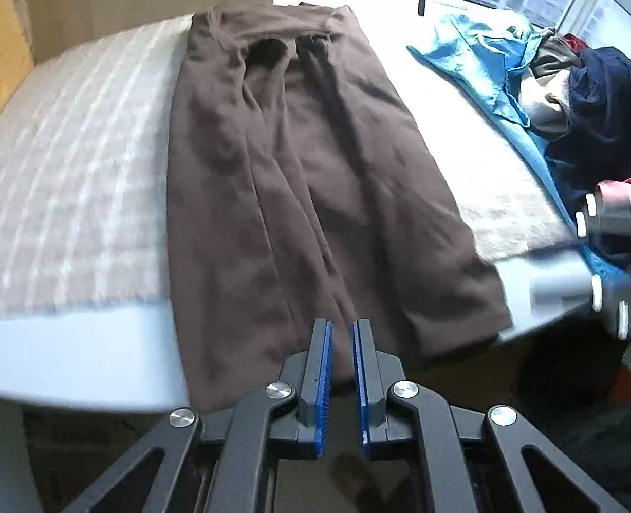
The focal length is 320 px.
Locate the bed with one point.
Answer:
[56,164]

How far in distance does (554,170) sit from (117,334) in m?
0.500

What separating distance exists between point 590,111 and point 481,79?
6.19 inches

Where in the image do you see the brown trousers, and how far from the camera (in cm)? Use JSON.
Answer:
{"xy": [297, 164], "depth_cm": 25.6}

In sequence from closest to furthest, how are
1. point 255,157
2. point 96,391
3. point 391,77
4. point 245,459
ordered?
point 245,459 < point 96,391 < point 255,157 < point 391,77

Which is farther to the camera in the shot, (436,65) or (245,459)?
(436,65)

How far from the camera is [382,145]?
272 millimetres

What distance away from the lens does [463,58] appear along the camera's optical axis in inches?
13.67

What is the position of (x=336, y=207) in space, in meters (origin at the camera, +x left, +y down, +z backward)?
(-0.017, -0.039, -0.248)

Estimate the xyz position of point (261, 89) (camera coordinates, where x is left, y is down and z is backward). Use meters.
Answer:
(0.063, -0.180, -0.307)

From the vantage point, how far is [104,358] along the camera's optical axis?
0.194m

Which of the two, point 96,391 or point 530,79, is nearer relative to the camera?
point 96,391

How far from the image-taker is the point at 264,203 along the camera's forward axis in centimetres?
23.2

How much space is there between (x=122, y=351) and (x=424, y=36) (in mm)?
629

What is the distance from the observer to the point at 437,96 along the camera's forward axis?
34.4cm

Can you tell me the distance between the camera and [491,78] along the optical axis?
1.079 ft

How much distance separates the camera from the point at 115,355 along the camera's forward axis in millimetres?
196

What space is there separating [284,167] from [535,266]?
9.79 inches

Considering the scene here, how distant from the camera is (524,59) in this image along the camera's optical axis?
295 millimetres
